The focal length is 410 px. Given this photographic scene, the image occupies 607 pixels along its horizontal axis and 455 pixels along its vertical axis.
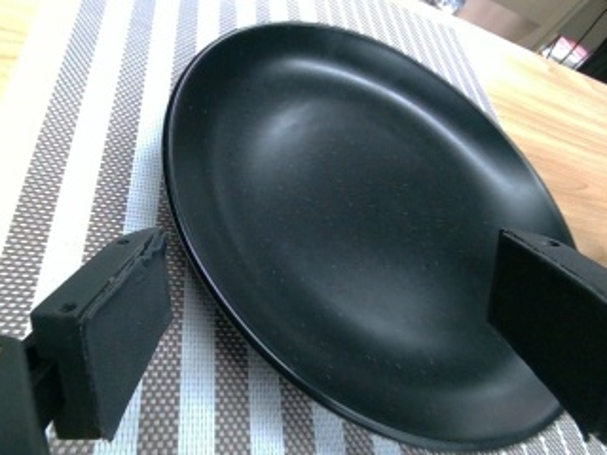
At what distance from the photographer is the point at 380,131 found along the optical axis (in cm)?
23.1

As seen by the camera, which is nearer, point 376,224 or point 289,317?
point 289,317

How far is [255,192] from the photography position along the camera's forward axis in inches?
6.91

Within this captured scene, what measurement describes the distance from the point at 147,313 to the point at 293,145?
0.435 feet

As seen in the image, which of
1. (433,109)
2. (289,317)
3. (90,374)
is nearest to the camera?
(90,374)

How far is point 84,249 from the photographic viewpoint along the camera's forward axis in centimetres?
13.6

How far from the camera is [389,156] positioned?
0.743ft

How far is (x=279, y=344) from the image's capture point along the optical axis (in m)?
0.130

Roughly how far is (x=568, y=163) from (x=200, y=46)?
11.64 inches

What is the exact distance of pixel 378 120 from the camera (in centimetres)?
23.3

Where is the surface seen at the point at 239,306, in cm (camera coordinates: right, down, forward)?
(-2.0, 2.4, 12.6)

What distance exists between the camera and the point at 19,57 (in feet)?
0.536

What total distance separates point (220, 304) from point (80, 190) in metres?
0.073

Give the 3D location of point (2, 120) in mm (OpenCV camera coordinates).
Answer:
(-110, -39, 147)

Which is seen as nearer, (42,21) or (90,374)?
(90,374)

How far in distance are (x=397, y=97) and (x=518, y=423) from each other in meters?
0.175

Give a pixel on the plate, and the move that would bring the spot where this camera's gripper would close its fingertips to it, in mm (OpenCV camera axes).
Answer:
(348,190), offset (15, -26, 87)

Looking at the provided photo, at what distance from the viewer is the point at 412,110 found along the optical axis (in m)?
0.243
